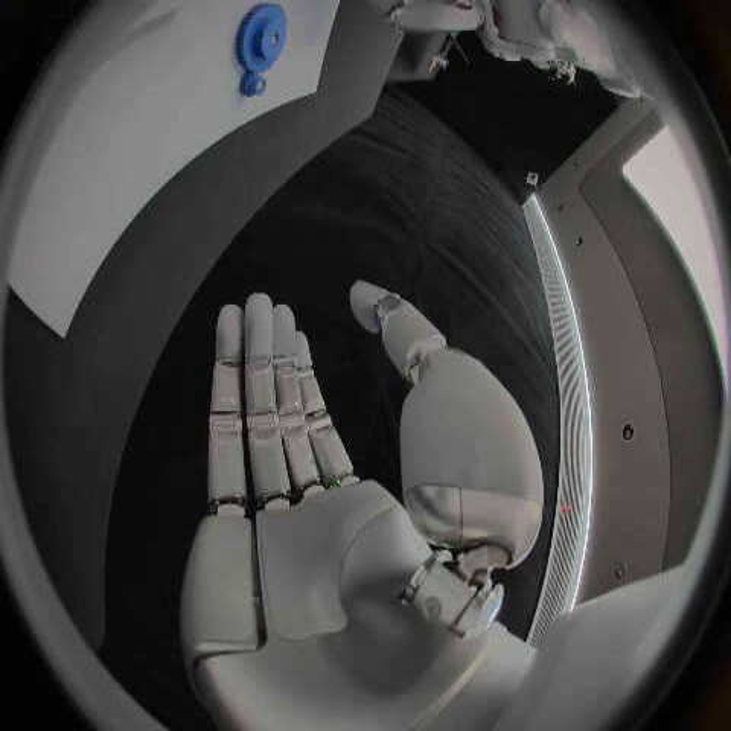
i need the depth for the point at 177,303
19.0 cm
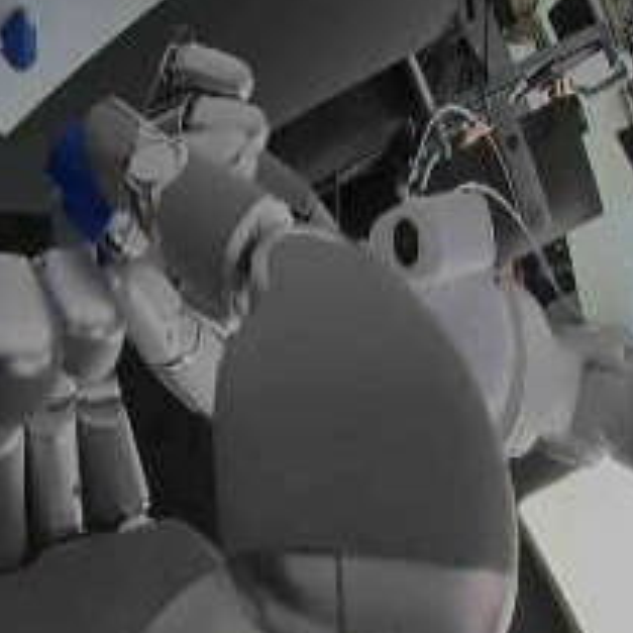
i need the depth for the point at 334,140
138.5 cm
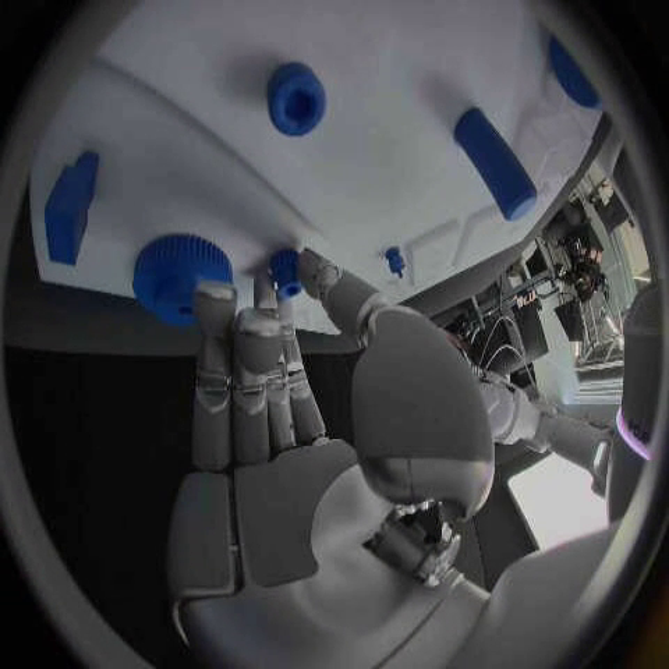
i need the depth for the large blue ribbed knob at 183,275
7.6 cm
